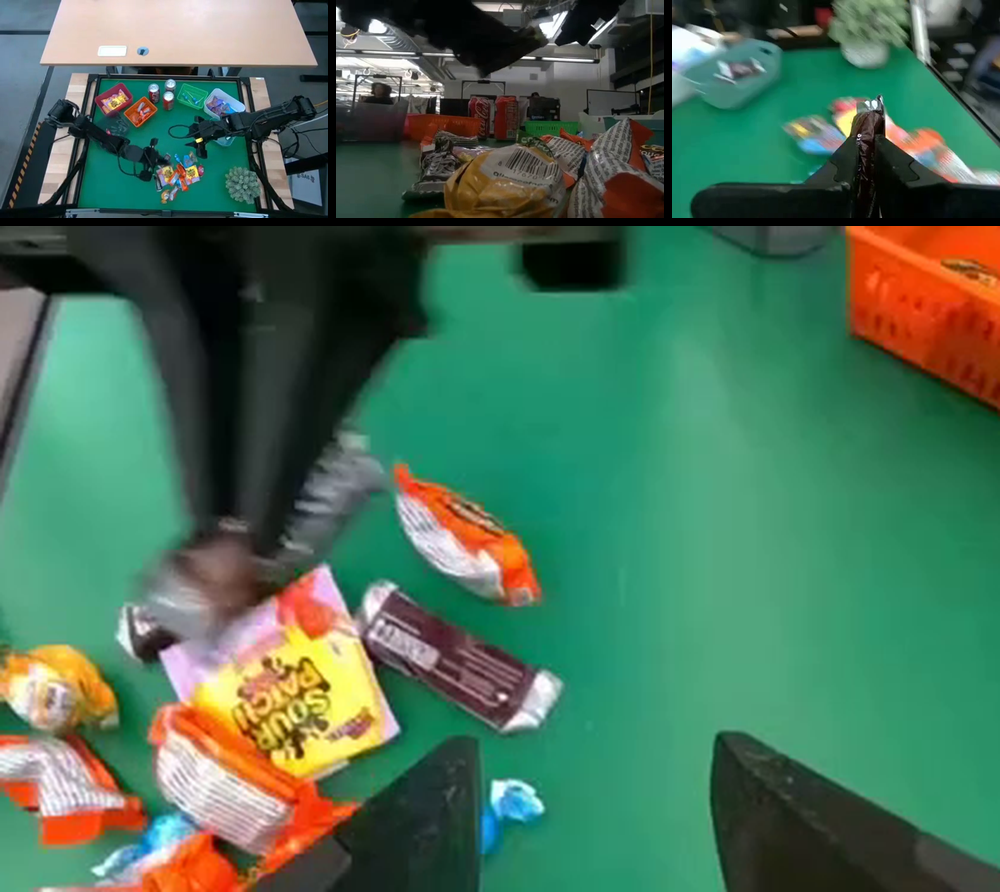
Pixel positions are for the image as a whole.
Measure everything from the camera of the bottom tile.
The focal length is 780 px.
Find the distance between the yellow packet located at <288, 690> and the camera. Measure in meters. About 0.298 meters
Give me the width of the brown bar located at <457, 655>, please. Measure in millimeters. About 25 millimeters
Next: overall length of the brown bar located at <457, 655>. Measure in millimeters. About 85 millimeters
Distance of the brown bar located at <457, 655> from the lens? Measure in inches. About 11.7 inches
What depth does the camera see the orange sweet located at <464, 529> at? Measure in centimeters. About 30.8 centimeters
